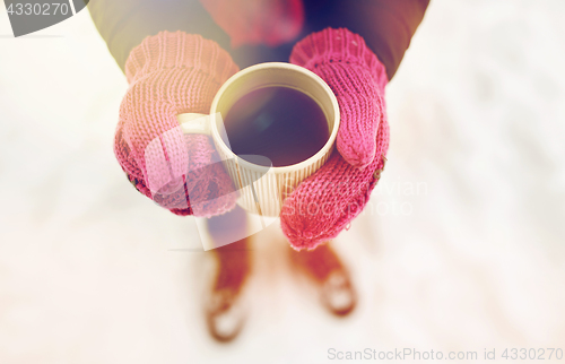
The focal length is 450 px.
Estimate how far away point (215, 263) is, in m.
0.471
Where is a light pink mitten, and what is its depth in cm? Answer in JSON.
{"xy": [159, 129], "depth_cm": 31.3}
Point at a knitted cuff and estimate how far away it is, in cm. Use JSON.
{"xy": [179, 57], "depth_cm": 34.8}
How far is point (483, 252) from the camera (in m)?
0.473
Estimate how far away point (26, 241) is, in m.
0.478
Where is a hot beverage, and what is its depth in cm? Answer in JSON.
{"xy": [276, 126], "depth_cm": 33.6}
